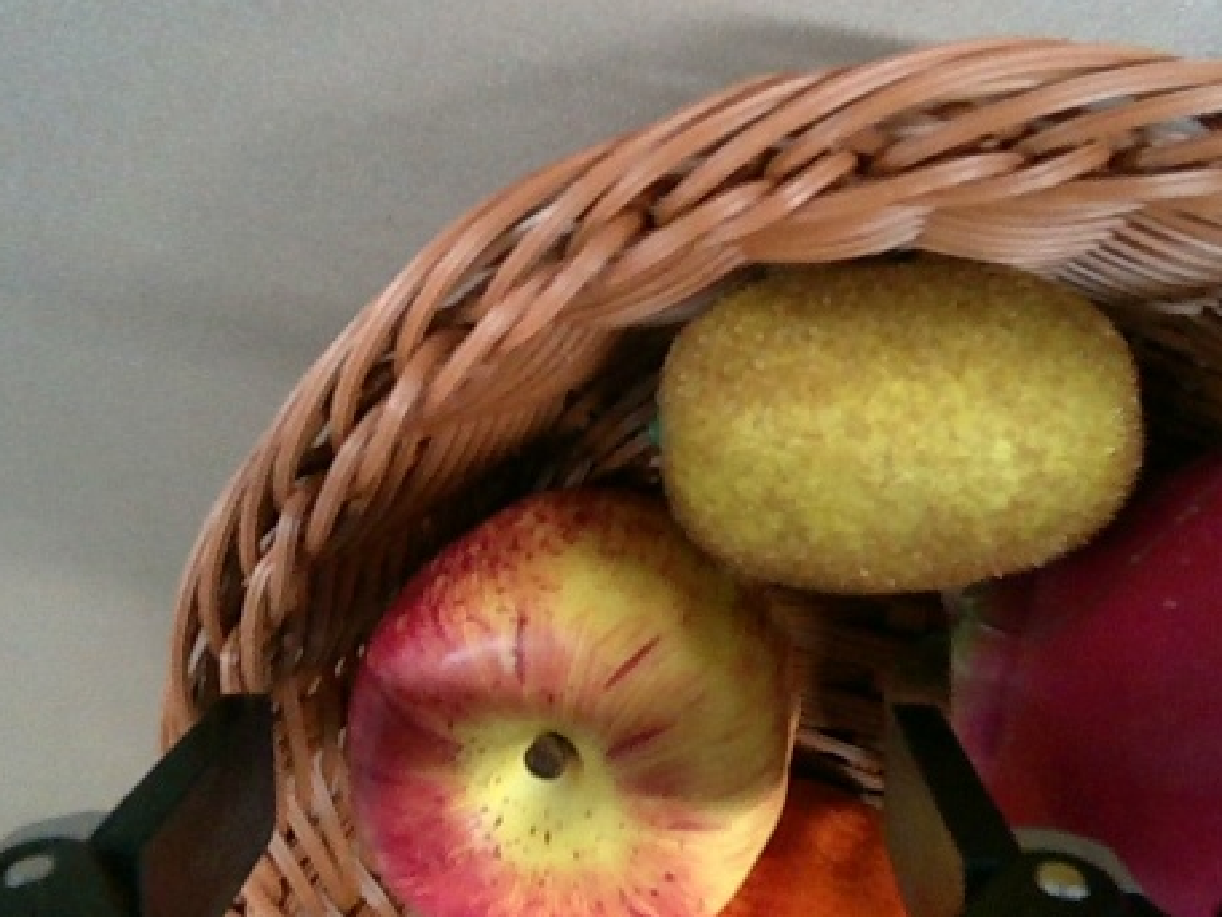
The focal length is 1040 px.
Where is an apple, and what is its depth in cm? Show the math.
Position in the image: (574, 714)
Edges: (408, 582), (729, 894)
Span in pixels = sqrt((729 - 408)^2 + (894 - 582)^2) = 448 px
Real span: about 6.5 cm
Depth = focal length * real span / span in pixels = 1040 * 6.5 / 448 = 15.1 cm
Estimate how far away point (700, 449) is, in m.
0.14
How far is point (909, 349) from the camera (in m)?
0.13
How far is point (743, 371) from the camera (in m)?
0.13
